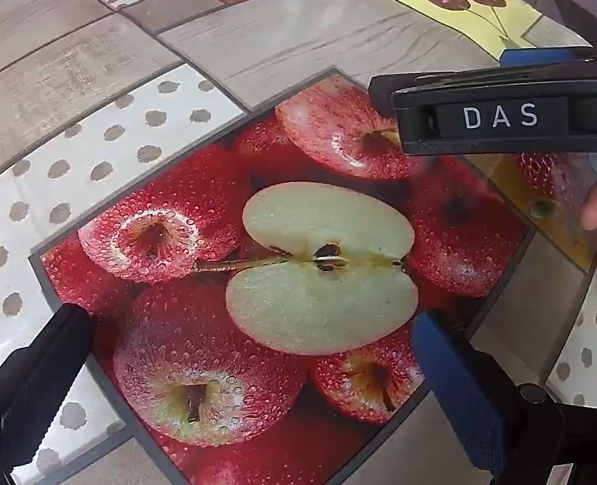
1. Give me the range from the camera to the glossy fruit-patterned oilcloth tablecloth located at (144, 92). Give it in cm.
15.5 centimetres.
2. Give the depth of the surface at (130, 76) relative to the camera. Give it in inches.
6.3 inches.
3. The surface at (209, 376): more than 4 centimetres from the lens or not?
Yes.
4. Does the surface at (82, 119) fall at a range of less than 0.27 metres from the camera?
Yes.
